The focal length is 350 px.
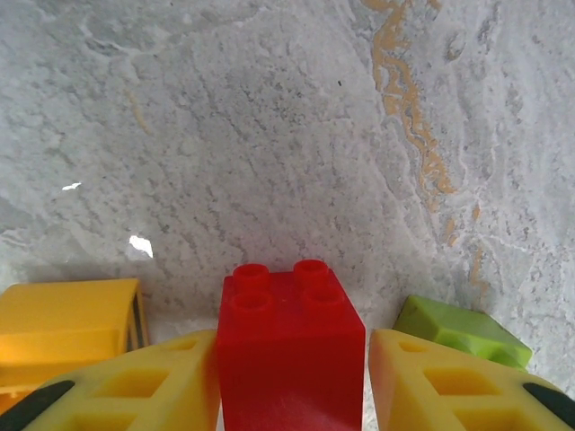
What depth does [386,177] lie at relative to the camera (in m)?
0.099

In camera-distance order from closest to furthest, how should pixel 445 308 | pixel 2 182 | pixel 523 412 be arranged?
pixel 523 412 < pixel 2 182 < pixel 445 308

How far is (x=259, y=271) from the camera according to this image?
92mm

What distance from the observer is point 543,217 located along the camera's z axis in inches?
4.29

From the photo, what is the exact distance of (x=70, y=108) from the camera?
8.5 centimetres

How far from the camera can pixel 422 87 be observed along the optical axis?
3.69 inches

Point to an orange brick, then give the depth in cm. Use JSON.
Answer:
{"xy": [67, 314], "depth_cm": 8.3}

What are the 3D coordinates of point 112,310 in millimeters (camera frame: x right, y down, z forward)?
(-44, 23, 85)

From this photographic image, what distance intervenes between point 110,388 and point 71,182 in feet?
0.171

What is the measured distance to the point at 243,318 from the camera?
75 millimetres

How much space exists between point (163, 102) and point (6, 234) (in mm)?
54

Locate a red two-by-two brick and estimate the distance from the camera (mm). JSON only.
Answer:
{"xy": [287, 346], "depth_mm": 73}

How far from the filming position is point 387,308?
111 millimetres

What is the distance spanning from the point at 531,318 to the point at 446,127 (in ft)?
0.243

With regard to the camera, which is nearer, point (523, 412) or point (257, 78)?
point (523, 412)

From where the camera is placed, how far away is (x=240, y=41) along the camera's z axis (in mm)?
85

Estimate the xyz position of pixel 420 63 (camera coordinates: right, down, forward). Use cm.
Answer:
(3.4, -4.0, 9.2)

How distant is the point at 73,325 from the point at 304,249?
60 millimetres

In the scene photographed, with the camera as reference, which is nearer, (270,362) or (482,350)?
(270,362)
